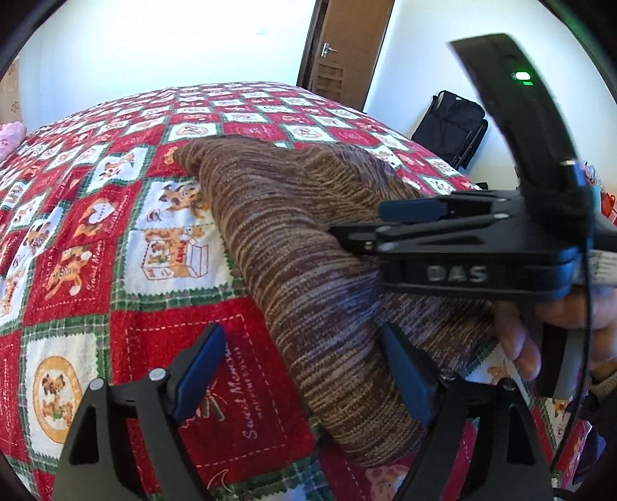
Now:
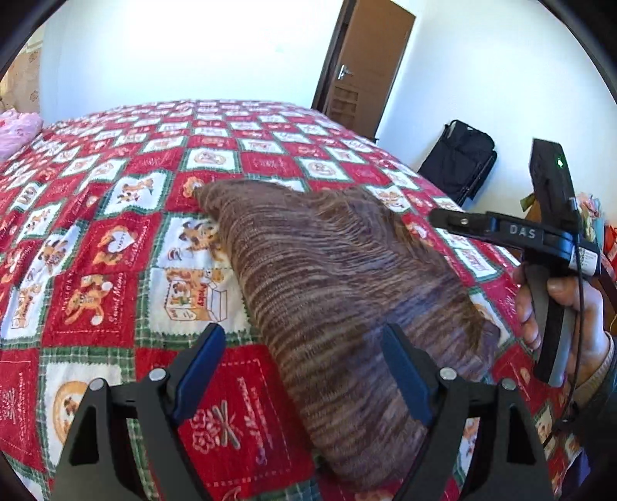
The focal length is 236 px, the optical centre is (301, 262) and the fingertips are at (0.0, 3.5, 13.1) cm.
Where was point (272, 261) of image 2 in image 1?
[258, 199]
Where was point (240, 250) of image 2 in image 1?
[222, 191]
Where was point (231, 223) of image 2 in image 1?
[213, 168]
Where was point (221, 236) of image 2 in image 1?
[203, 189]
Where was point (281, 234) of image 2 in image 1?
[266, 178]
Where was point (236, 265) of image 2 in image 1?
[217, 209]
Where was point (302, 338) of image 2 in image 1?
[293, 271]
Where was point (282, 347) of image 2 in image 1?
[270, 286]
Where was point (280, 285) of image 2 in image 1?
[267, 220]
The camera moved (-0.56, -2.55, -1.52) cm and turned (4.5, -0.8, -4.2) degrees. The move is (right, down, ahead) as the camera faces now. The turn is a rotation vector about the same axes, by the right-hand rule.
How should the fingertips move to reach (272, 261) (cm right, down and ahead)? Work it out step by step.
Same point in image 1: (258, 199)
Lens distortion: small
Corrected for the turn = (258, 199) rotated by (-4.5, 0.8, 4.2) degrees = (266, 216)
Shift in y = 216 − 261 = -45 px
Pixels from centre = 216 − 262 = -46 px
Depth = (focal length × move down − pixels from centre × move ahead) ÷ shift = (236 × (-2.55) − (-46) × (-1.52)) ÷ (-45) = (-601.8 − 69.92) ÷ (-45) = -671.72 ÷ (-45) = 14.9 cm
Right of the camera = (x − centre x) × depth ÷ focal length = (272 − 301) × 14.9 ÷ 236 = -1.8 cm
Down from the camera = (y − centre y) × depth ÷ focal length = (261 − 262) × 14.9 ÷ 236 = -0.1 cm
Offset = (right, down, depth) − fingertips = (-1.8, -0.1, 14.9) − (0.0, 3.5, 13.1) = (-1.8, -3.6, 1.8) cm
Is that point where the fingertips would close? no
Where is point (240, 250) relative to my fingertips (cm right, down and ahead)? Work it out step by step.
Same point in image 1: (222, 191)
Lens distortion: too large to triangulate
Depth by eye ≈ 16.7 cm
Right of the camera = (x − centre x) × depth ÷ focal length = (240 − 301) × 16.7 ÷ 236 = -4.3 cm
Down from the camera = (y − centre y) × depth ÷ focal length = (250 − 262) × 16.7 ÷ 236 = -0.8 cm
Offset = (right, down, depth) − fingertips = (-4.3, -0.8, 16.7) − (0.0, 3.5, 13.1) = (-4.3, -4.3, 3.6) cm
Is that point where the fingertips would close? no
